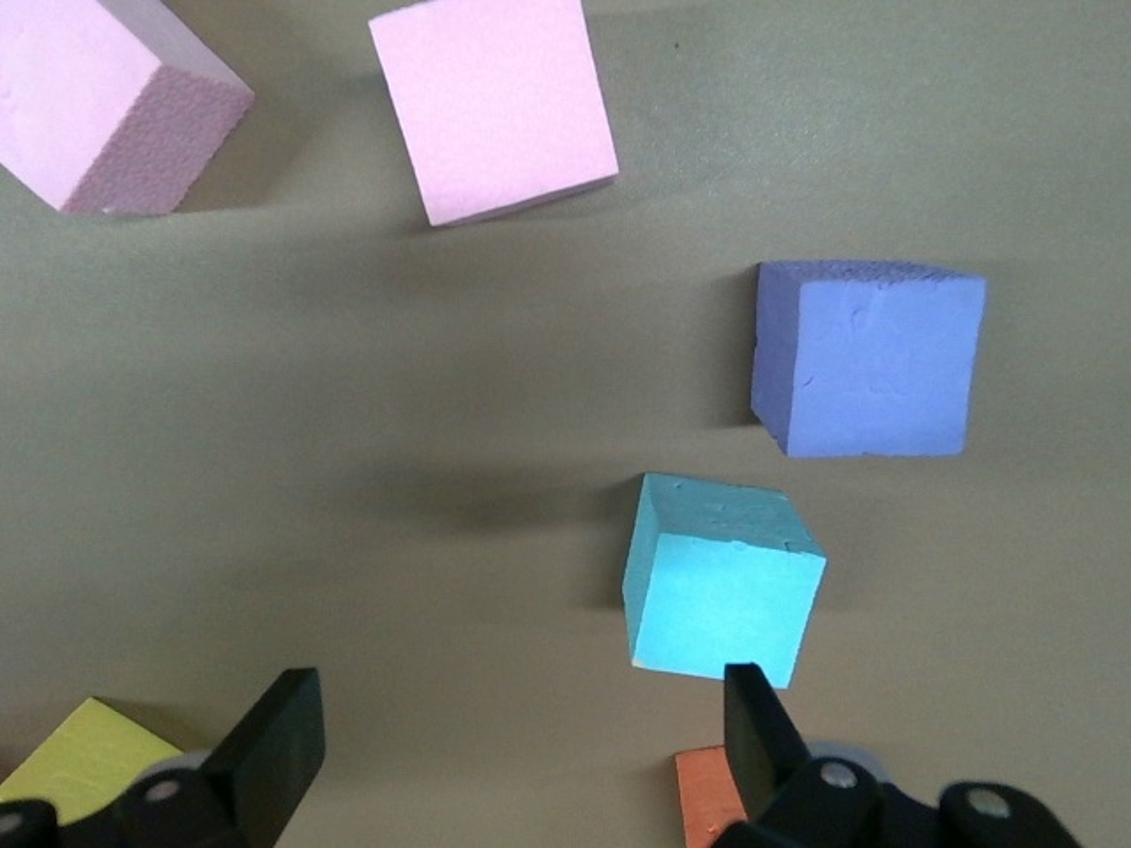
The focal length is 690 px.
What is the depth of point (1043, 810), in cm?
9.6
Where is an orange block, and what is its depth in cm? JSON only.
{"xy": [709, 794], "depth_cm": 31.7}
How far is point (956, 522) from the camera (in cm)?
30.0
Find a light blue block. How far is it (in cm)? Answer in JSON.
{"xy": [725, 569], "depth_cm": 24.6}
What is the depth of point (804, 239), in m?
0.265
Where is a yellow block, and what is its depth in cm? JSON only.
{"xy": [92, 758], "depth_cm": 32.1}
